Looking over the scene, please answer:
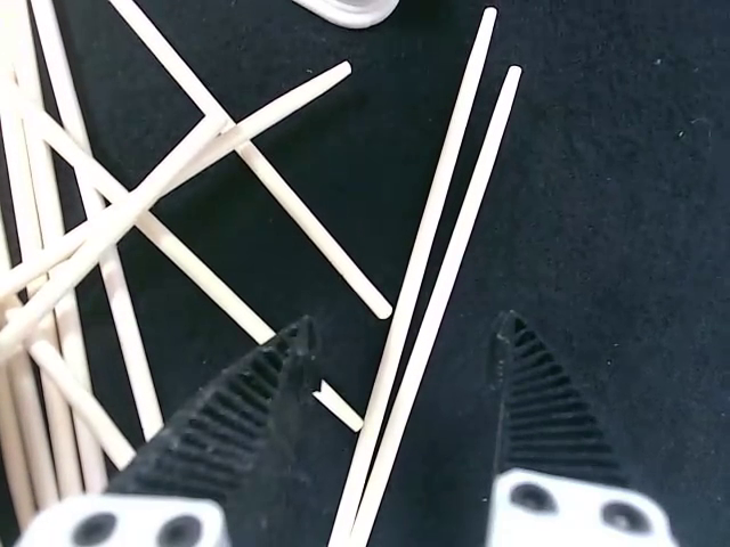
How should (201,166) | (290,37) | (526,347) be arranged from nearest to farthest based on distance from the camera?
(526,347) < (201,166) < (290,37)

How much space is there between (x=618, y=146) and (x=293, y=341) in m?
0.146

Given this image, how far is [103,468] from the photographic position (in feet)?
0.489

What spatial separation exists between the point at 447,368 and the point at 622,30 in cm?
14.4

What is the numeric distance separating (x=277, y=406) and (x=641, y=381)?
0.471 feet

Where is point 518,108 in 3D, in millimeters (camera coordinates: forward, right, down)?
(185, 57, -56)

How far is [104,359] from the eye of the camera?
0.152m

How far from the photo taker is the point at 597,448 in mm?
90

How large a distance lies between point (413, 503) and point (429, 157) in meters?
0.114

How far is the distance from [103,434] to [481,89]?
0.164m

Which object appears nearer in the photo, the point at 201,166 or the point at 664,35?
the point at 201,166

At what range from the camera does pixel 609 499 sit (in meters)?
0.076

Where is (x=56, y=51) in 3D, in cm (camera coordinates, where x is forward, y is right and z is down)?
(15.5, -9.0, -6.4)

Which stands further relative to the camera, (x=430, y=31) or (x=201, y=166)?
(x=430, y=31)

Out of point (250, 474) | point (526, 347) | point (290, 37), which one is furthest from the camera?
point (290, 37)

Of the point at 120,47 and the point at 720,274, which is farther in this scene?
the point at 720,274

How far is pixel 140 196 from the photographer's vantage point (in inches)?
5.35

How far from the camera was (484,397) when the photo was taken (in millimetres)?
174

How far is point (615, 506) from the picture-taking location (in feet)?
0.247

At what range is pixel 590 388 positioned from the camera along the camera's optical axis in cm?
18.1

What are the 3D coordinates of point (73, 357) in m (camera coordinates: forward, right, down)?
(0.149, -0.082, 0.026)

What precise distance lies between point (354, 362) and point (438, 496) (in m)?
0.051

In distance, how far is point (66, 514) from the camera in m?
0.071
